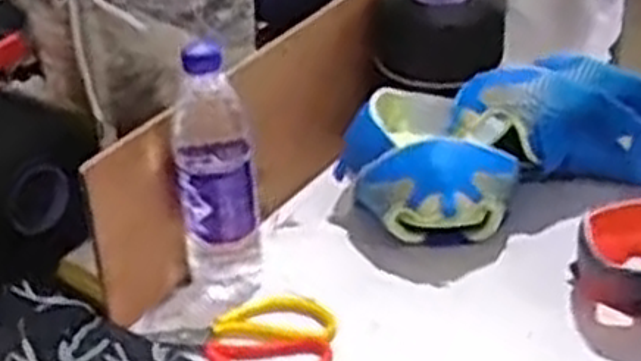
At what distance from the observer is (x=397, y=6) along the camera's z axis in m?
1.073

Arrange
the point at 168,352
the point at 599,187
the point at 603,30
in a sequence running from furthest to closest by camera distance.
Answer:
the point at 603,30 > the point at 599,187 > the point at 168,352

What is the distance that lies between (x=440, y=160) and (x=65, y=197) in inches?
12.63

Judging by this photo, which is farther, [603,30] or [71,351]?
[603,30]

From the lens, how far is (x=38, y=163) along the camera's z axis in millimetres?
902

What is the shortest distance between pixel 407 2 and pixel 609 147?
246mm

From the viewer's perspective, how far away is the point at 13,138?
0.905 m

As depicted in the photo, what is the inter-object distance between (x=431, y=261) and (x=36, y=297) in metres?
0.341

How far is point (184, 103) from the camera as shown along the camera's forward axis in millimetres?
858

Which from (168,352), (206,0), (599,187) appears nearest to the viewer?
(168,352)

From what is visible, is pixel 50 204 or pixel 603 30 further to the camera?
pixel 603 30

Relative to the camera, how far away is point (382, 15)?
108.8 cm

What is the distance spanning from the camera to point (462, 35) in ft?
3.539

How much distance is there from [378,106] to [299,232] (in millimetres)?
142

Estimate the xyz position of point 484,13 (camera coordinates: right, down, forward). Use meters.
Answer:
(0.160, -0.163, 1.030)

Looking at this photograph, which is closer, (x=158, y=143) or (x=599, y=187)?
(x=158, y=143)

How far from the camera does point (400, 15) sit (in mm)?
1082

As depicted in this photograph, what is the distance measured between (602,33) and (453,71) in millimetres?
230

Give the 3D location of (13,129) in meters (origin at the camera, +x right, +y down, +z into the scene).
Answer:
(-0.261, -0.043, 0.905)

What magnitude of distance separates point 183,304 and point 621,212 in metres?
0.372

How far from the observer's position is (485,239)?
95.5 centimetres

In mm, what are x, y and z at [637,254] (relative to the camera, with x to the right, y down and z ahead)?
(267, 62, 896)

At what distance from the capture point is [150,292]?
35.21 inches
